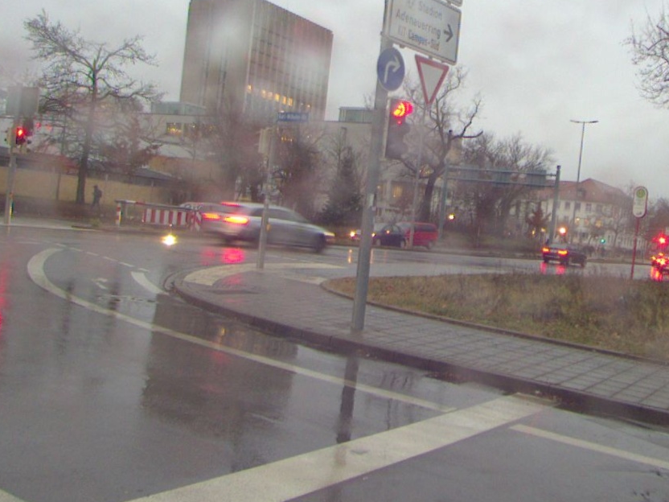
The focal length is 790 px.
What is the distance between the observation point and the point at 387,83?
36.0ft

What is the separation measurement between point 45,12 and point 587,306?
153 ft

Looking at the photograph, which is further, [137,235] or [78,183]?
[78,183]

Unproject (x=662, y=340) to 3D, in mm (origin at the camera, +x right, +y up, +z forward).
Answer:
(5111, -1348, 12043)

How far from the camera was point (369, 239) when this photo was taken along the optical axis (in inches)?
1799

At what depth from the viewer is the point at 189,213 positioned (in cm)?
3199

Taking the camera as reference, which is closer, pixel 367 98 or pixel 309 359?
pixel 309 359

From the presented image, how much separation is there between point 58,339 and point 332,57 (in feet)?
16.8

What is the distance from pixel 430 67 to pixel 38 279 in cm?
721

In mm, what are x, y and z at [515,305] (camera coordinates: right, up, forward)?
(3240, -932, 13985)

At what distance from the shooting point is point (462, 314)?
1293 cm

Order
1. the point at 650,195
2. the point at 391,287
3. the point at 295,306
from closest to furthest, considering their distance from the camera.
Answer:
the point at 295,306 → the point at 391,287 → the point at 650,195

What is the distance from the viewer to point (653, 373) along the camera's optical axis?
32.2 ft

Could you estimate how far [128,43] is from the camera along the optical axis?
55544 mm

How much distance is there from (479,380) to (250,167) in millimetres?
62315

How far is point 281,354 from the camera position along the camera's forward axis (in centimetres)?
935

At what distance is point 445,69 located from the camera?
1165cm

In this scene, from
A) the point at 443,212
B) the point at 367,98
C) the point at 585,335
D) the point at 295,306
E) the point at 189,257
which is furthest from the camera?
the point at 443,212

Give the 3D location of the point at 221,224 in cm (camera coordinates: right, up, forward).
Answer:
(-363, 86, 2621)

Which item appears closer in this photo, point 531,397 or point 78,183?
point 531,397

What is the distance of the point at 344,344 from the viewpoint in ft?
33.7

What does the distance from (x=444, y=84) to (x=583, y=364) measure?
4363 millimetres

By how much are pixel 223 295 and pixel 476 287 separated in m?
6.20
